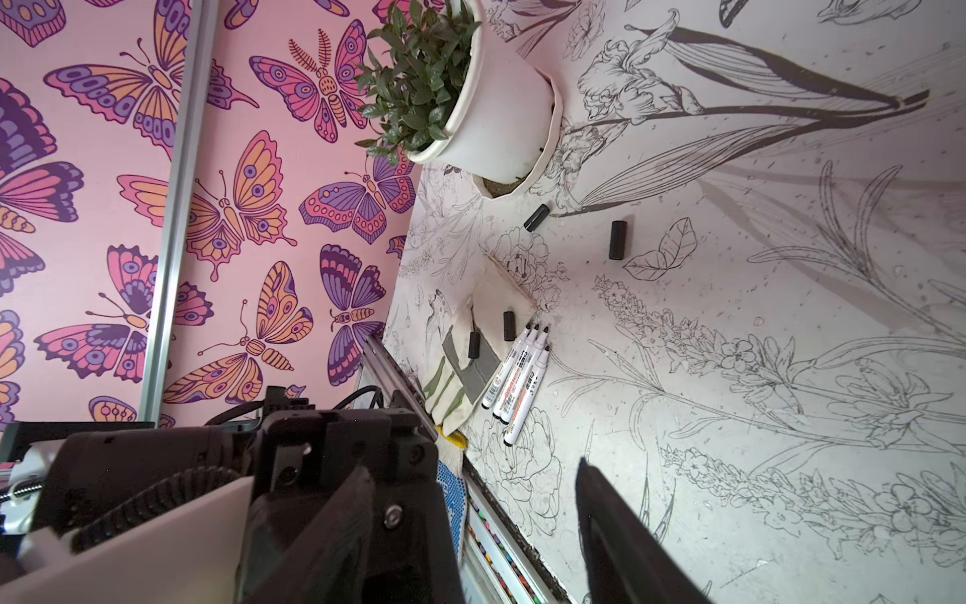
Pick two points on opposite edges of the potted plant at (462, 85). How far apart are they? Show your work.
Physical span ≈ 22.2 cm
Edges: (361, 66), (554, 104)
Apparent span = √((554 − 361)² + (104 − 66)²) = 197 px
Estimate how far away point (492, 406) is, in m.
0.45
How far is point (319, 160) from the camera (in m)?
0.67
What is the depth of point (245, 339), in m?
0.70
